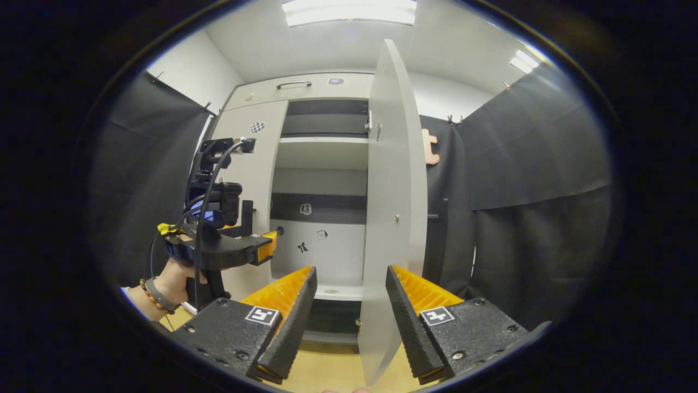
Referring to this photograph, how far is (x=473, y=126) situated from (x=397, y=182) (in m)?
1.170

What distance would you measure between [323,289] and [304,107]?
643 mm

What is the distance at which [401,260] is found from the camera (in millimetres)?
148

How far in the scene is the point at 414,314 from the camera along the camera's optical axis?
0.070 m

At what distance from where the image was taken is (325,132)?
0.675 m

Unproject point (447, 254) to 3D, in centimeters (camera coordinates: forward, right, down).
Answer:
(91.5, 60.3, 37.8)

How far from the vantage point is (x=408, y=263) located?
0.430ft

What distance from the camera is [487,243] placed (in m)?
0.776

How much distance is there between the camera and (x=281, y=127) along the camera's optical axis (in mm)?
403

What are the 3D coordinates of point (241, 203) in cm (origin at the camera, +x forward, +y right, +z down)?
(37.1, -26.8, 0.9)

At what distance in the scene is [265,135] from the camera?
39.4 cm

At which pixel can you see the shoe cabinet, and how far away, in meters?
(322, 87), 0.420 meters

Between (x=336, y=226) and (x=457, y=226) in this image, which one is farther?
(x=457, y=226)

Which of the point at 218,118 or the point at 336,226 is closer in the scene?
the point at 218,118

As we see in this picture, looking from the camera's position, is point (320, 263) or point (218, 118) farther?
point (320, 263)

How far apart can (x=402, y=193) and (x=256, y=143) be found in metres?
0.410

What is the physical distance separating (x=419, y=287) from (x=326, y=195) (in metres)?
0.638

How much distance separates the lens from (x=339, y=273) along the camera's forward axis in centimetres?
68.3
